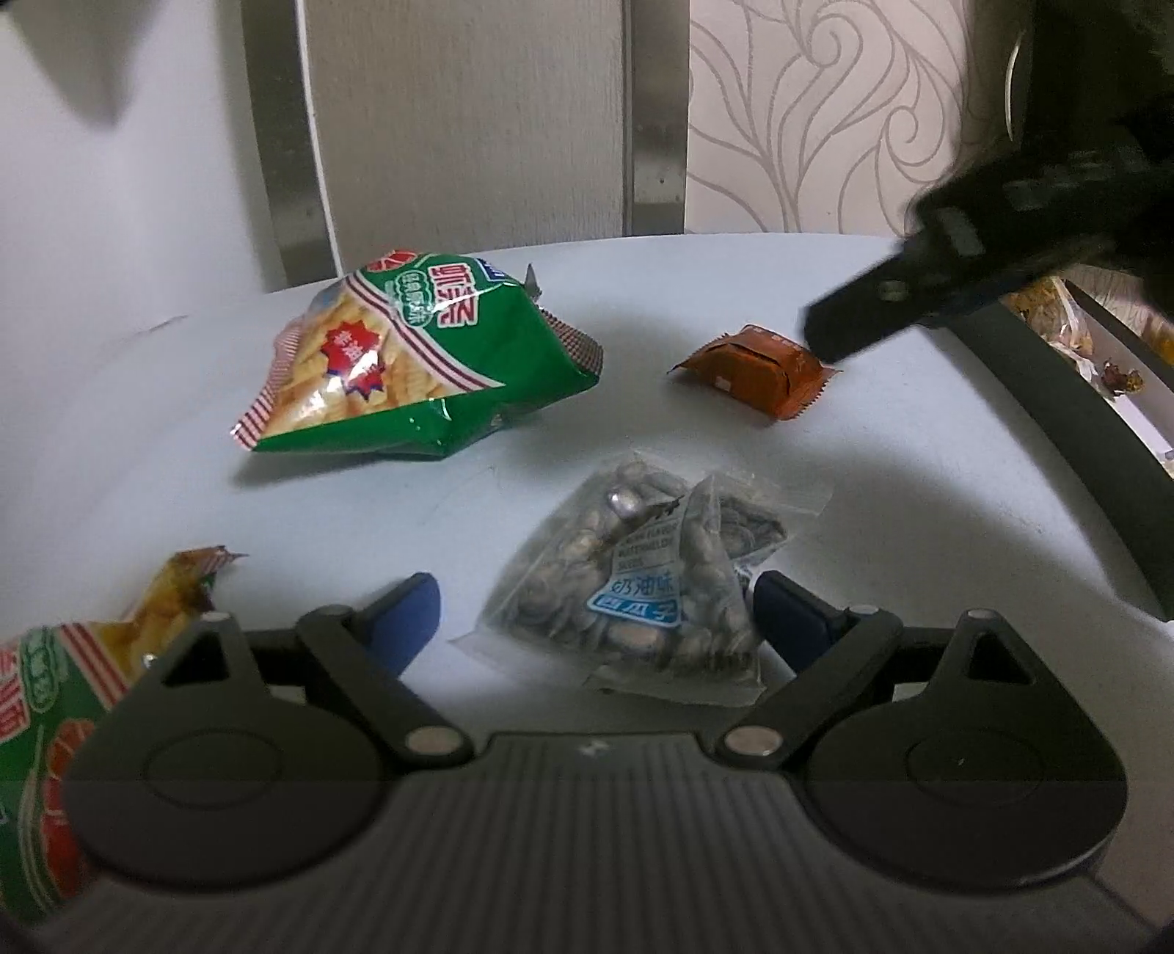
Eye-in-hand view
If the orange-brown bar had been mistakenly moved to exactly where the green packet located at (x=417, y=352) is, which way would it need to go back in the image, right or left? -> right
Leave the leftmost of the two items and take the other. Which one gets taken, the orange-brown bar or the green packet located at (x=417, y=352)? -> the orange-brown bar
